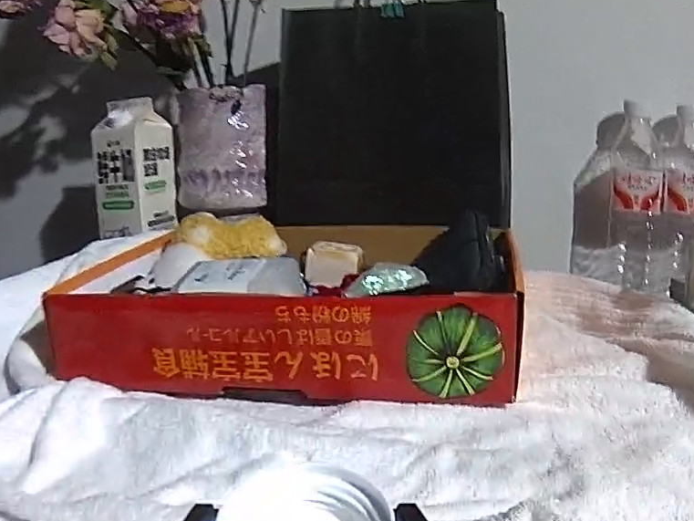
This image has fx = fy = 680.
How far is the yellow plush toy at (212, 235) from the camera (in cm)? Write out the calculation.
Physical size: about 8.8 cm
Endpoints: (175, 235), (278, 235)
Size in the image = 278 - 175 = 103 px
Depth = focal length * physical size / size in the image = 680 * 8.8 / 103 = 58.1 cm
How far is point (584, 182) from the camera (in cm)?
69.9
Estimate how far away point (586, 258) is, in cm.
72.6
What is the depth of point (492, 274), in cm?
44.8
